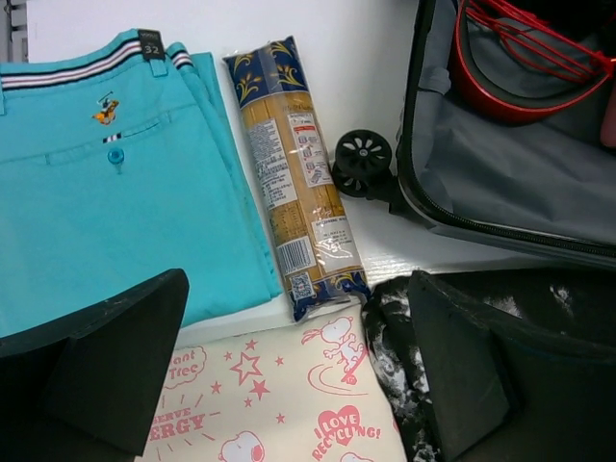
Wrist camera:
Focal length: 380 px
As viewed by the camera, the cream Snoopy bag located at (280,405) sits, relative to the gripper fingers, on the left.
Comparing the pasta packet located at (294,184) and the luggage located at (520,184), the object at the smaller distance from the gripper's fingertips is the pasta packet.
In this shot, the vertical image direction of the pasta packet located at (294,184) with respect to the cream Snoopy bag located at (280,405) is up.
